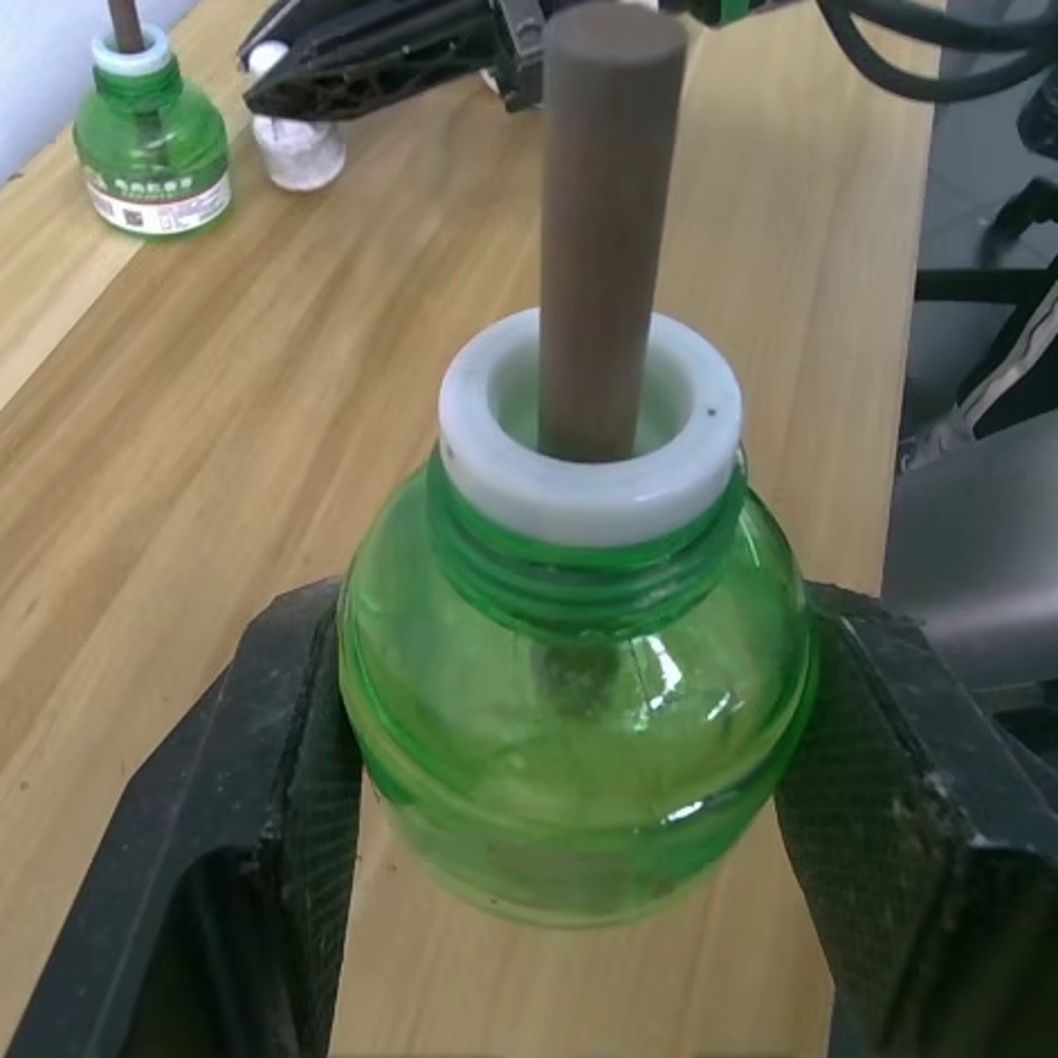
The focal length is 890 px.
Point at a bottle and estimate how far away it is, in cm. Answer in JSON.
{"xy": [580, 657], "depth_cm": 6.6}
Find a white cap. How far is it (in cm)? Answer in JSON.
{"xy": [564, 504], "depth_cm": 5.7}
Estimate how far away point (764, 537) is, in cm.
7.7
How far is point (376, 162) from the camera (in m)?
0.29
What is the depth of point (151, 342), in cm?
24.3
